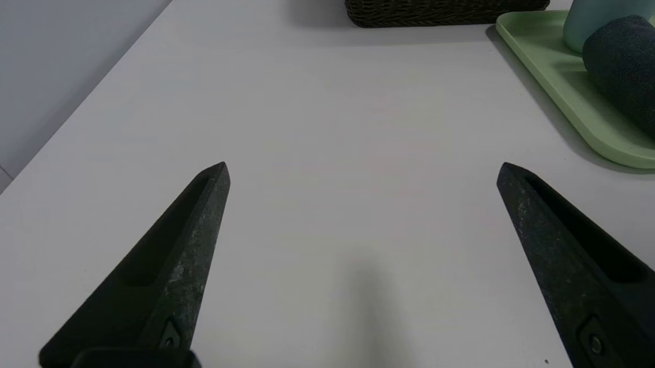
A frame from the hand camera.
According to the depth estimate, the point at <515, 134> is 279 mm from the camera.
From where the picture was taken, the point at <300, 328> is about 183 mm away.
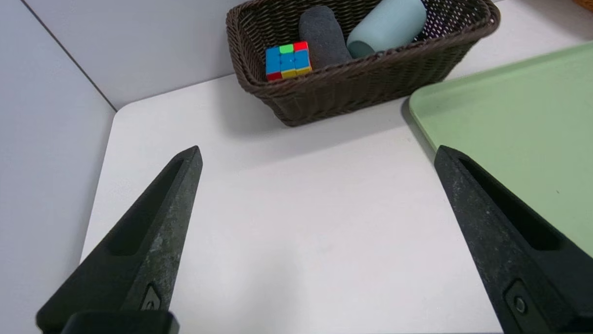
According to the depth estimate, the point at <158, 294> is 77 mm from the camera.
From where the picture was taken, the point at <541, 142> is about 342 mm away.
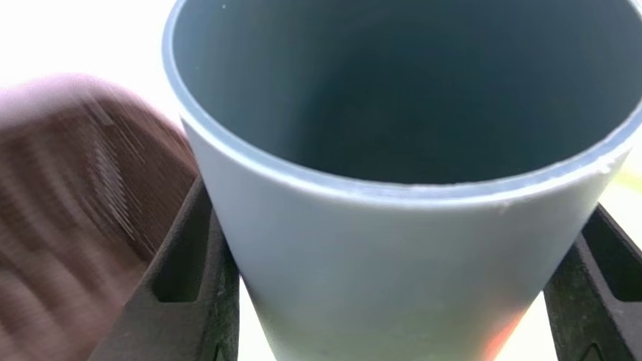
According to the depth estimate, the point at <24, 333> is 287 mm from the camera.
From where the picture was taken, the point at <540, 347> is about 259 mm away.
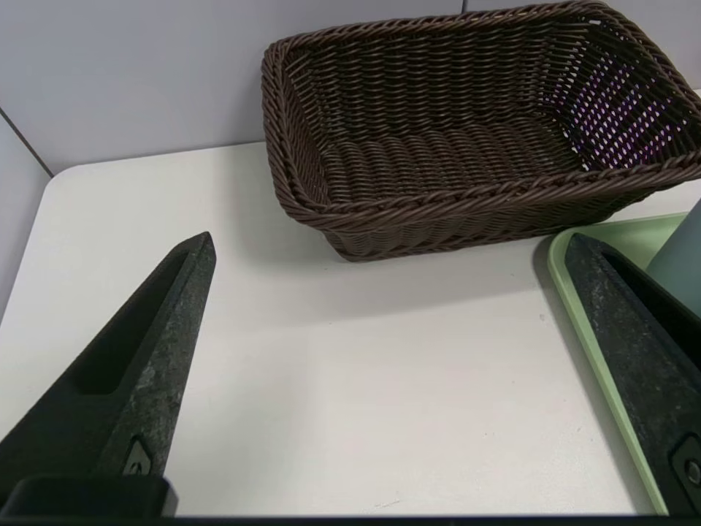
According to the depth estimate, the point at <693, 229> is 283 mm from the camera.
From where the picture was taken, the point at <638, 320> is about 91 mm away.
